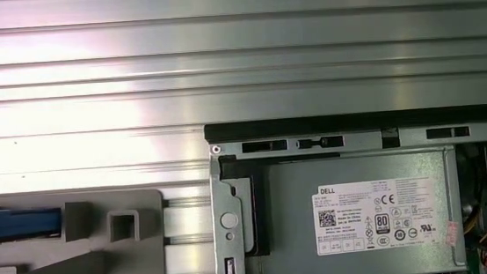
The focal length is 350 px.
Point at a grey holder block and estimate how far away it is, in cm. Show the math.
Location: (136, 225)
Edges: (107, 226), (156, 224)
Apparent span = √((156 − 107)² + (226 − 224)²) = 49 px
True span ≈ 5.0 cm
Depth = focal length × true span ÷ apparent span = 350 × 5.0 ÷ 49 = 35.7 cm
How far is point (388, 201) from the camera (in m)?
0.216
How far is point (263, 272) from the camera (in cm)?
21.2
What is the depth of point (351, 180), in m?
0.216
